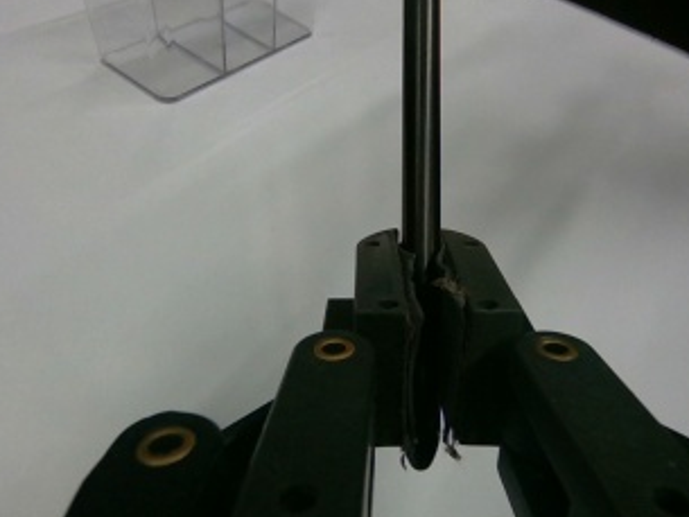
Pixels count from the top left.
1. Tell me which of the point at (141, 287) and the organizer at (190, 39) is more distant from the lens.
It's the organizer at (190, 39).
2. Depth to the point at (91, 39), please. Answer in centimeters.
Roughly 30.0 centimeters from the viewpoint.
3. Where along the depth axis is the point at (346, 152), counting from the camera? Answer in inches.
The point at (346, 152) sits about 10.5 inches away.
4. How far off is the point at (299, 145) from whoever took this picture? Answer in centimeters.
Roughly 26.6 centimeters.
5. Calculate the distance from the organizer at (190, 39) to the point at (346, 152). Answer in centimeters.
Around 10.0 centimeters, point to point.
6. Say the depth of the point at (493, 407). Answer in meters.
Its depth is about 0.079 meters.
